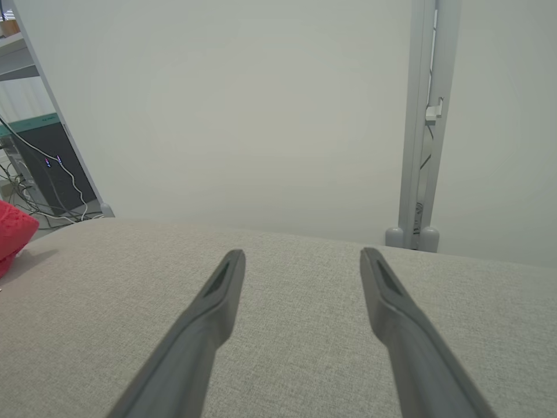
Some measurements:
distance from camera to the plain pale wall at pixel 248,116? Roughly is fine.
66 cm
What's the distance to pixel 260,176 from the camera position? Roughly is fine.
72 cm
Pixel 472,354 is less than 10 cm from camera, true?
no
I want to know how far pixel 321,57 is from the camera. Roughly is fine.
55 cm
